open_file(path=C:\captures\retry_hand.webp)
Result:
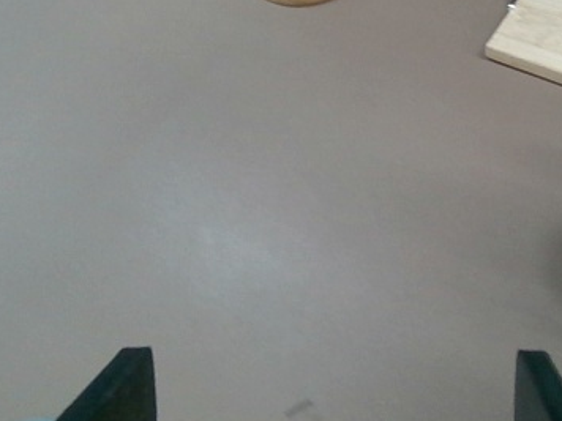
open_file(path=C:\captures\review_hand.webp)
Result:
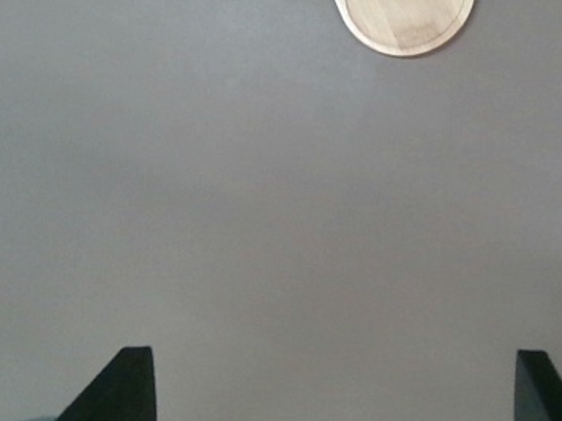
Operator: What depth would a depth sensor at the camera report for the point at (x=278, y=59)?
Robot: Roughly 62.5 centimeters
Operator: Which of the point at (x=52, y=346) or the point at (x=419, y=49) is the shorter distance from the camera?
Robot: The point at (x=419, y=49)
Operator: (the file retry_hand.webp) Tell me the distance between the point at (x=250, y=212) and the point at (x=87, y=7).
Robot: Roughly 38.9 centimeters
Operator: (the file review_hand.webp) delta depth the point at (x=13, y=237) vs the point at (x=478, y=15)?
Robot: Roughly 18.5 centimeters
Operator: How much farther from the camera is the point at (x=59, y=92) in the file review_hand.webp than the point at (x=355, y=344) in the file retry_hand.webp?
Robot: 24.5 centimeters
